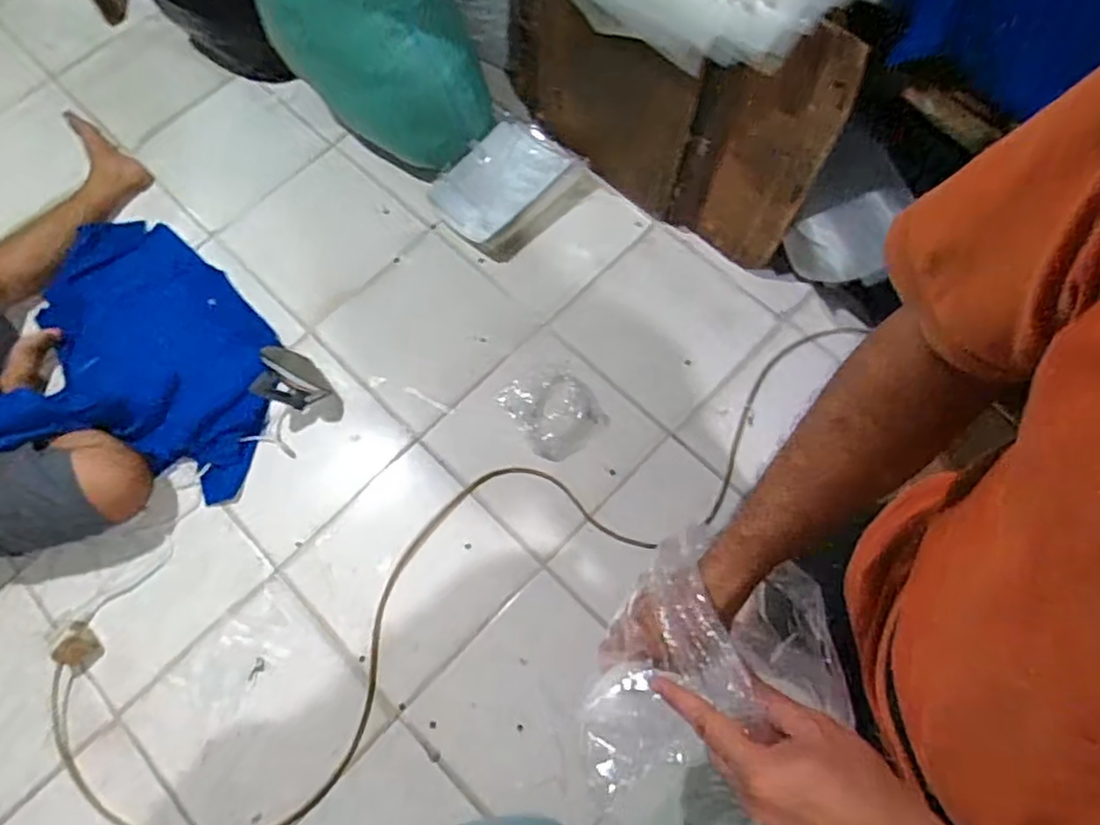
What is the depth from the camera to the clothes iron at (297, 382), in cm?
146.5
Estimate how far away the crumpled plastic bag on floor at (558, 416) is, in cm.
148.8
